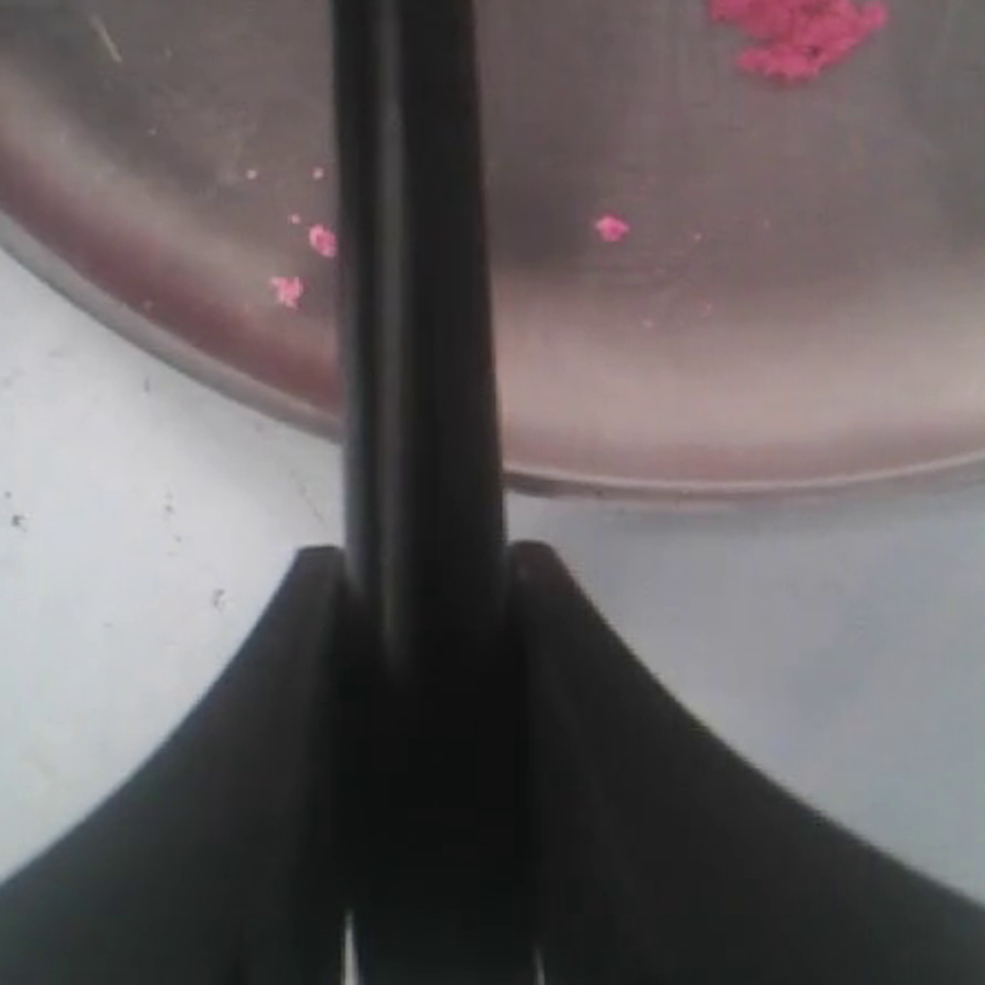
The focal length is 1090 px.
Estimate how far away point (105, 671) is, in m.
0.15
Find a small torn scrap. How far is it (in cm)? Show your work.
Pixel: (802, 21)
Edge pixels: (749, 36), (882, 2)
Apparent size = sqrt((882 - 749)^2 + (36 - 2)^2) = 137 px
Physical size: about 1.6 cm
Distance from the camera = focal length * physical size / apparent size = 1090 * 1.6 / 137 = 12.7 cm
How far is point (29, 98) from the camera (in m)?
0.13
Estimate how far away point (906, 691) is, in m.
0.14
